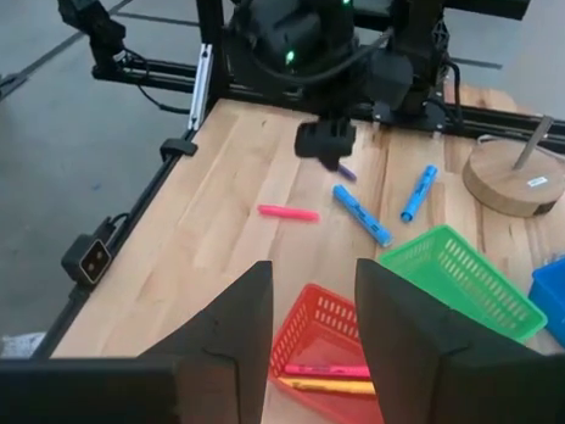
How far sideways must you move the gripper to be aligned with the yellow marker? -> right 5.2cm
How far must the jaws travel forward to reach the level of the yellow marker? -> 21.6cm
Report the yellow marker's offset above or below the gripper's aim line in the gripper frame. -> down 25.7cm
